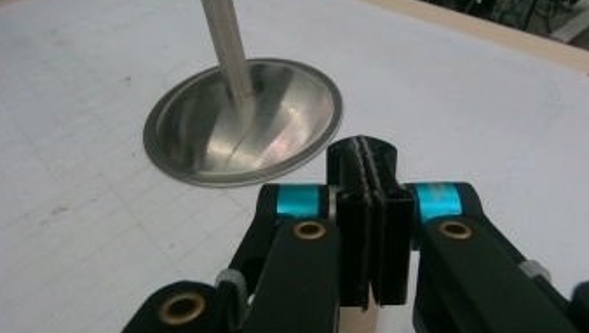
Tell me the distance between the camera and point (267, 0).
Options: 14.0 centimeters | 43.1 centimeters | 20.4 centimeters | 29.6 centimeters
43.1 centimeters
Give me the depth of point (408, 311).
Options: 9.2 centimeters | 5.0 centimeters | 2.7 centimeters | 17.0 centimeters
17.0 centimeters
Could you figure out which of point (16, 33) and point (363, 236) is farther away?
Options: point (363, 236) | point (16, 33)
point (16, 33)
Which is more close to camera, point (140, 180) or point (269, 75)?
Options: point (140, 180) | point (269, 75)
point (140, 180)
14 centimeters — is point (539, 61) closer than that to the camera?
Options: Yes | No
No
